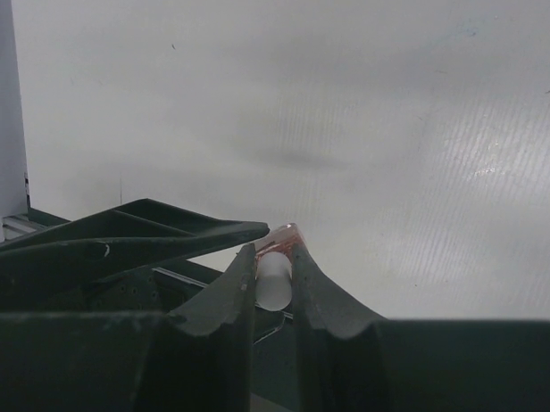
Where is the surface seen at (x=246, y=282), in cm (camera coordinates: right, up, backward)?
(-0.8, -2.2, -10.0)

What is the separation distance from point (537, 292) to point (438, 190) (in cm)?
13.0

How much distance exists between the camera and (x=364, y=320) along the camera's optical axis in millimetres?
72

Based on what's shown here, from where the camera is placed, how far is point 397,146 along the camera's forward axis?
1.113 ft

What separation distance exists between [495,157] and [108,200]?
1.609ft

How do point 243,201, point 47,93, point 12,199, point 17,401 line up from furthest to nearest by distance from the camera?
point 12,199, point 47,93, point 243,201, point 17,401

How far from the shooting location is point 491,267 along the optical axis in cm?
32.9

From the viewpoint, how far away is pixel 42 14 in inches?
19.15

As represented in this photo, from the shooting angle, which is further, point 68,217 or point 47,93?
point 68,217

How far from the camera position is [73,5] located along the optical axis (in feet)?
1.512

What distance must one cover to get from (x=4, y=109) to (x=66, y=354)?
2.407 ft

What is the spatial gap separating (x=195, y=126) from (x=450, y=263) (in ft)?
1.063

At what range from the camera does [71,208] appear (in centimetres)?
55.1

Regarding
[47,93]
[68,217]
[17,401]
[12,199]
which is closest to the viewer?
[17,401]

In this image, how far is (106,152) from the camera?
1.620 feet

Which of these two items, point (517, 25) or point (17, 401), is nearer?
point (17, 401)

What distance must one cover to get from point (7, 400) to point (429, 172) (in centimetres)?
35.1

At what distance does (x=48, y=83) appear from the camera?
512mm

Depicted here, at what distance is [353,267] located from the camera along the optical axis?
1.263 feet

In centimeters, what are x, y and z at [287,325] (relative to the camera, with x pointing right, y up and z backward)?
(1.5, -14.9, -43.3)

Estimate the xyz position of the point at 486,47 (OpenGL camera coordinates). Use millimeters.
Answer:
(180, 135, -294)

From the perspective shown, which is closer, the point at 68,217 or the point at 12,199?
the point at 68,217
